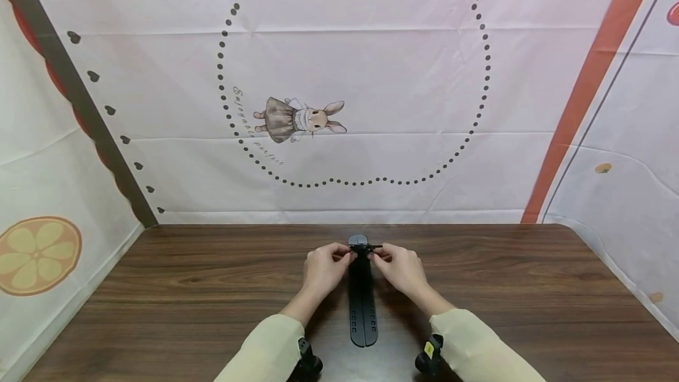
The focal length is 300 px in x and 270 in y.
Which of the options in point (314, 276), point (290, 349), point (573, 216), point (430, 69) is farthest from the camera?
point (573, 216)

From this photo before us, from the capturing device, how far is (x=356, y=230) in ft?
2.273

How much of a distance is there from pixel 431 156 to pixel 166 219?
0.619 m

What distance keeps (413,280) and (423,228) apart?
0.267 metres

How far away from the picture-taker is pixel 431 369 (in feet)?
1.299

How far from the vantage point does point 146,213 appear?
69.9 cm

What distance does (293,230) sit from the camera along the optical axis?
0.700 m

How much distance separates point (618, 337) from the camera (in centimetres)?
46.4

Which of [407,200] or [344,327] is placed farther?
[407,200]

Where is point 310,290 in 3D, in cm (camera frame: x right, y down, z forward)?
(-4.3, 16.4, 45.1)

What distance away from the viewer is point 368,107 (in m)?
0.568

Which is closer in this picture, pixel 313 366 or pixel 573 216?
pixel 313 366

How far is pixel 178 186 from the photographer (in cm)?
66.2

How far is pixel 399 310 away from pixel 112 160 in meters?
0.636

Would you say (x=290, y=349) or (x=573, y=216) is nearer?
(x=290, y=349)

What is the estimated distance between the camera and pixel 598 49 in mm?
490

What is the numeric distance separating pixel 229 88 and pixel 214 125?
85 mm

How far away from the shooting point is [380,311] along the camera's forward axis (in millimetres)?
517

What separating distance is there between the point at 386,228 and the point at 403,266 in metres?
0.213

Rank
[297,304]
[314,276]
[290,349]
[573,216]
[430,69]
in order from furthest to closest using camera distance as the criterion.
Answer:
[573,216] → [430,69] → [314,276] → [297,304] → [290,349]

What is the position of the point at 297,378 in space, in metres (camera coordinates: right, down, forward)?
(-0.058, 0.293, 0.429)

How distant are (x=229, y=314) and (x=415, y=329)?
313mm

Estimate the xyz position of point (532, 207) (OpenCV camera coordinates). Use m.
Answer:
(0.444, 0.042, 0.672)
